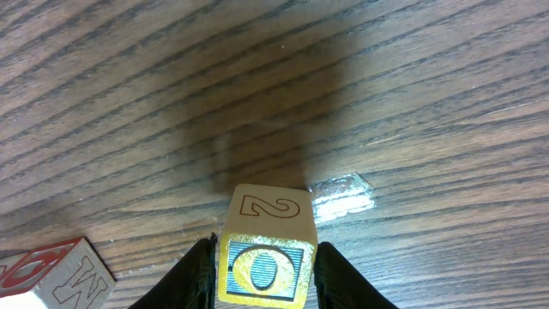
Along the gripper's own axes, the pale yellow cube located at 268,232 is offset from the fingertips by 0.1 cm to the left, 1.2 cm up and 0.2 cm back.
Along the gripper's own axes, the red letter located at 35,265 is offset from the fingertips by 9.9 cm to the left, 2.0 cm down and 1.3 cm forward.
